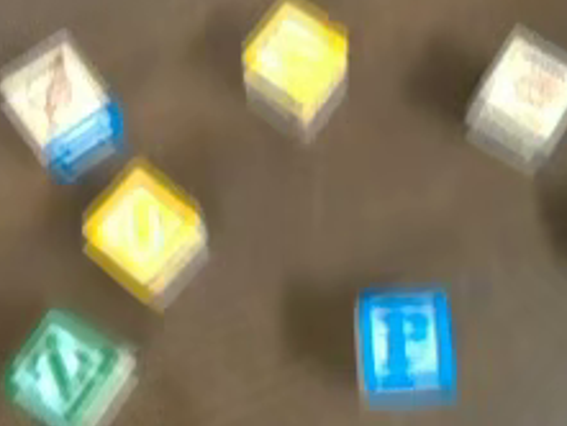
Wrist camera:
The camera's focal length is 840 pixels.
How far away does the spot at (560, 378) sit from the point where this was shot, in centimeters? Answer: Approximately 31.7 centimetres.
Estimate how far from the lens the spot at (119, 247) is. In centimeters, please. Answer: Approximately 30.4 centimetres.
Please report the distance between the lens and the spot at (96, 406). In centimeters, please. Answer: Approximately 29.4 centimetres.
